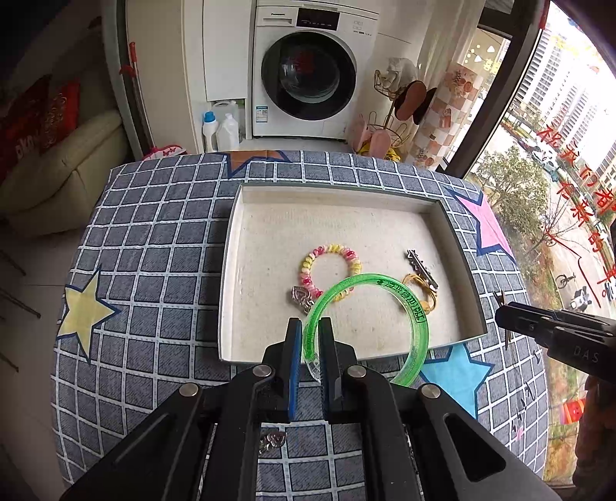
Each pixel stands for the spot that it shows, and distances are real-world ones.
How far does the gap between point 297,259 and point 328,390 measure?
0.203 meters

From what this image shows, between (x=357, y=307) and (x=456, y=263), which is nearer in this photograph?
(x=357, y=307)

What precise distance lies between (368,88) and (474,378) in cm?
136.3

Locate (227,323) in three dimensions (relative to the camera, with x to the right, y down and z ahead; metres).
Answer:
(-0.079, 0.057, 0.212)

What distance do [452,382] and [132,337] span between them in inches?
14.31

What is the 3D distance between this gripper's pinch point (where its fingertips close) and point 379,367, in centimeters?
13.3

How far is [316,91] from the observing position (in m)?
0.938

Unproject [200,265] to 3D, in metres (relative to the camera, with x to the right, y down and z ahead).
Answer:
(-0.125, 0.002, 0.251)

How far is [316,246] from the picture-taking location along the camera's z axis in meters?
0.278

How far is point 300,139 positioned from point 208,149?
1.830 feet

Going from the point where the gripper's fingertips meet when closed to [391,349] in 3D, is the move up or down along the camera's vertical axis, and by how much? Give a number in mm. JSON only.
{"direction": "down", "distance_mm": 55}

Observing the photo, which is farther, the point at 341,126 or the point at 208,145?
the point at 341,126

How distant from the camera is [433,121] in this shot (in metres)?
0.780

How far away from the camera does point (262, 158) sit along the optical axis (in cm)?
34.9

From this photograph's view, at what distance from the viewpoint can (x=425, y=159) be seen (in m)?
0.931

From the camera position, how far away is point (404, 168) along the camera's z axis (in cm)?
38.9

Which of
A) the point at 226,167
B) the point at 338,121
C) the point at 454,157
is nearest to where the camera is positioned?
the point at 226,167

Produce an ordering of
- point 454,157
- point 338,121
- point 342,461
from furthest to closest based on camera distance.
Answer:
point 338,121 > point 454,157 > point 342,461

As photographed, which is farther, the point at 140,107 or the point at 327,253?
the point at 140,107

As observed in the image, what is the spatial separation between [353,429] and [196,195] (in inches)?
13.67

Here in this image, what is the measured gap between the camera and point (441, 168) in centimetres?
111.9

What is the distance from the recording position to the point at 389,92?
0.933 meters

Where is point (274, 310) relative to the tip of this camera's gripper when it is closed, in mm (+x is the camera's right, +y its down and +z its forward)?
(-36, 12, 103)

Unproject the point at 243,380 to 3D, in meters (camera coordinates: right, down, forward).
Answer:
(-0.022, 0.038, 0.069)

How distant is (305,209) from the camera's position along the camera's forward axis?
306mm

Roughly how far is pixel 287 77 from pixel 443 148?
2.689 feet

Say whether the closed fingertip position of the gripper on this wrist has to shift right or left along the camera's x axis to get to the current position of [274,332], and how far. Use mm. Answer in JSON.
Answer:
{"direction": "left", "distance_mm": 35}
